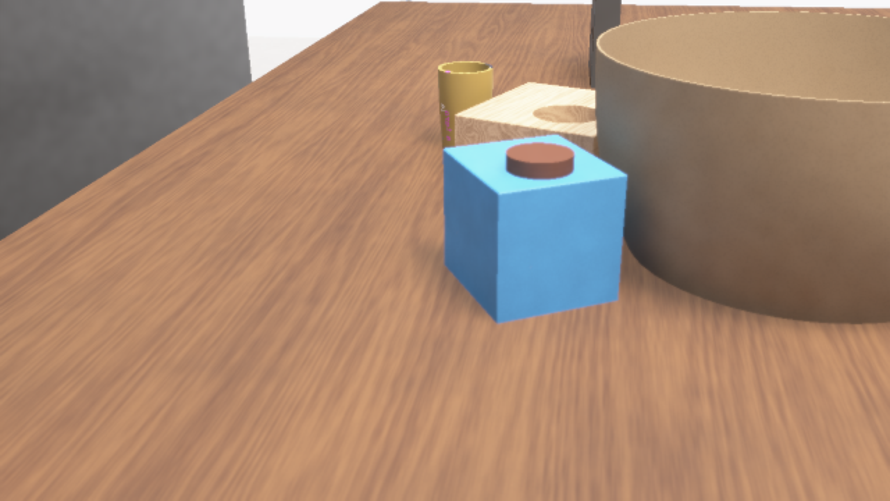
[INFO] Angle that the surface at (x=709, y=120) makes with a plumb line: 1°
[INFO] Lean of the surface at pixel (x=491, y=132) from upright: 0°
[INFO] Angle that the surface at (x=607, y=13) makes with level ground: 90°
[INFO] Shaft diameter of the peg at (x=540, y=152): 2.9 centimetres
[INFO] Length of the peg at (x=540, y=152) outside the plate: 0.7 centimetres
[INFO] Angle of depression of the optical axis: 24°
